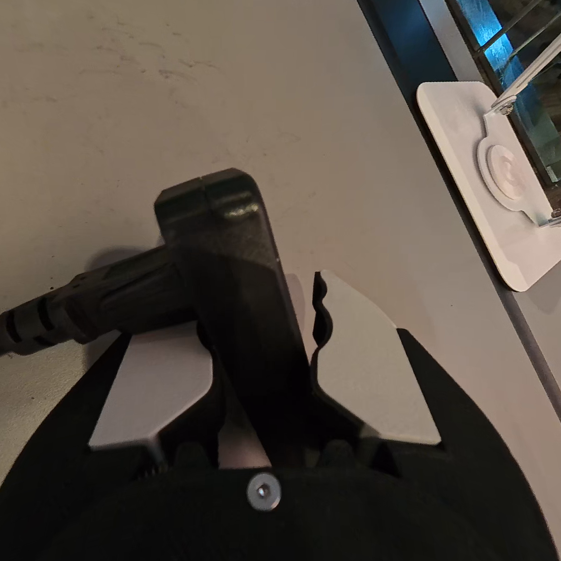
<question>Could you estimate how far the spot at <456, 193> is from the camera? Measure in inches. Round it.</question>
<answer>11 inches</answer>
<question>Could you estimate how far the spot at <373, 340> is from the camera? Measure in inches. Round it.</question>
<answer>4 inches</answer>
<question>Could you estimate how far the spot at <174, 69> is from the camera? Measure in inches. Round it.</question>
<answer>7 inches</answer>
